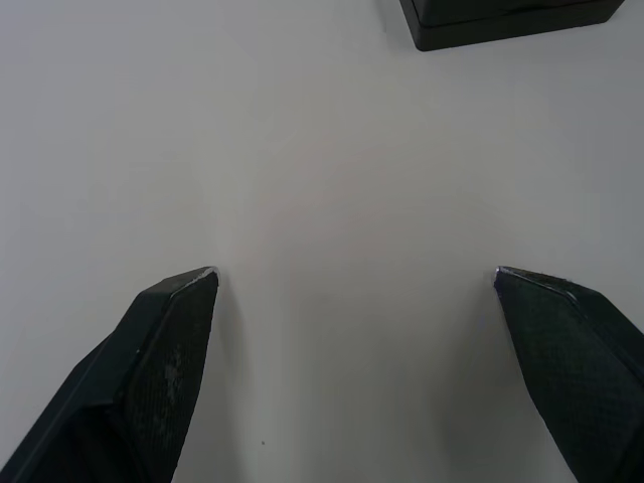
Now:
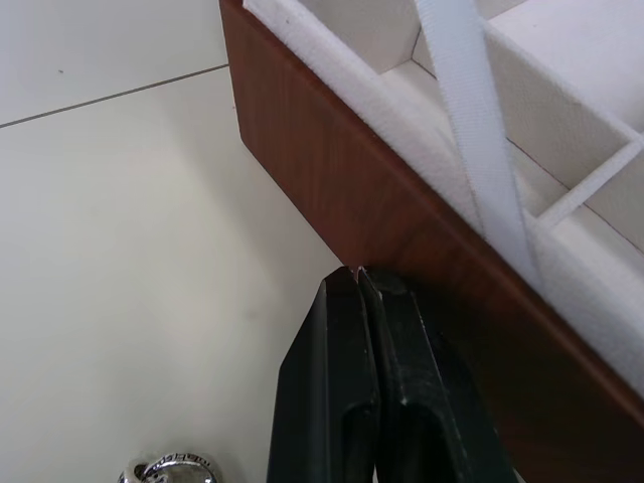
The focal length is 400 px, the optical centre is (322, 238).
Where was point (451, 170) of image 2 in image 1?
out of view
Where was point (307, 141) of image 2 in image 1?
out of view
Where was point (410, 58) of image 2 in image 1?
out of view
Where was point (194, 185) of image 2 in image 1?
out of view
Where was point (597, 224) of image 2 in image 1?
out of view
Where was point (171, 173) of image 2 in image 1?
out of view
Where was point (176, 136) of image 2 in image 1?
out of view
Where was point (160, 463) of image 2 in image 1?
out of view
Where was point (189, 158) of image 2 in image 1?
out of view
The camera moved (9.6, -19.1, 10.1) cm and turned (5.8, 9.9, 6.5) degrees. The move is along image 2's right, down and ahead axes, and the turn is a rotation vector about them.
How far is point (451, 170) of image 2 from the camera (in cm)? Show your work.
In image 1: out of view, so can't triangulate
Depth ≈ 6.5 cm
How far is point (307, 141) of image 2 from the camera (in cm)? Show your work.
In image 1: out of view, so can't triangulate
Depth ≈ 9.6 cm
